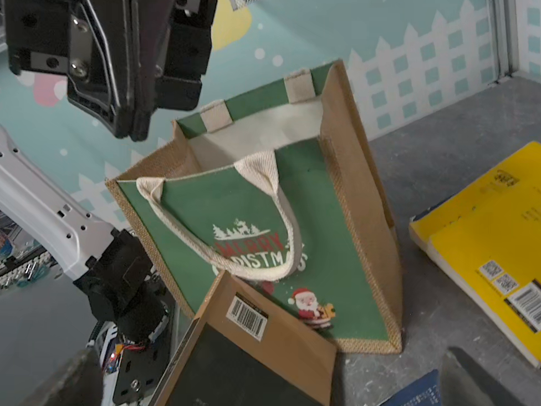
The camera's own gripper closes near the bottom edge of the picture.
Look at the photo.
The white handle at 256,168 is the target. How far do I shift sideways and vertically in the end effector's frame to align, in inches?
Left by 0.6 inches, then down by 2.1 inches
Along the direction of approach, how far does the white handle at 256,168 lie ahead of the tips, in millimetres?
About 218 millimetres
